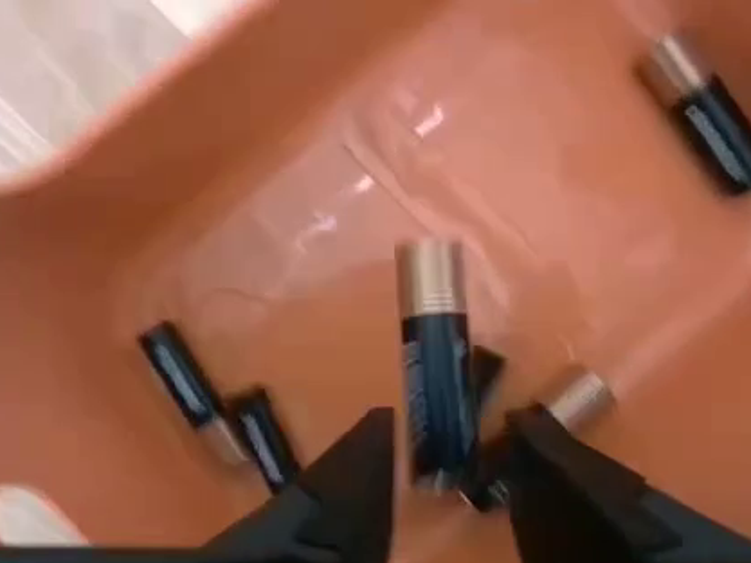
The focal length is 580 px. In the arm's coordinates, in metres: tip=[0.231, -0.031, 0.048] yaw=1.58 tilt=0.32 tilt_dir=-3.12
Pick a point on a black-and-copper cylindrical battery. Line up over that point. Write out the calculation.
Black-and-copper cylindrical battery: at (688, 89)
Spot straight below the gripper: (438, 386)
Offset right in the picture ≈ 0.066 m
Offset up in the picture ≈ 0.080 m
Picture right, in the arm's axes = (cos(yaw), sin(yaw)) = (cos(1.58), sin(1.58)) = (-0.009, 1.000)
Picture up, in the arm's axes = (-sin(yaw), cos(yaw)) = (-1.000, -0.009)
Move = offset right * picture right + offset up * picture up = 0.066 * (-0.009, 1.000) + 0.080 * (-1.000, -0.009) = (-0.081, 0.065) m
Goal = tip + move = (0.231, -0.031) + (-0.081, 0.065) = (0.150, 0.034) m
Distance to move = sqrt((-0.081)^2 + 0.065^2) = 0.104 m
Lined up before moving (within 0.02 m)? 0.104 >= 0.02, so no
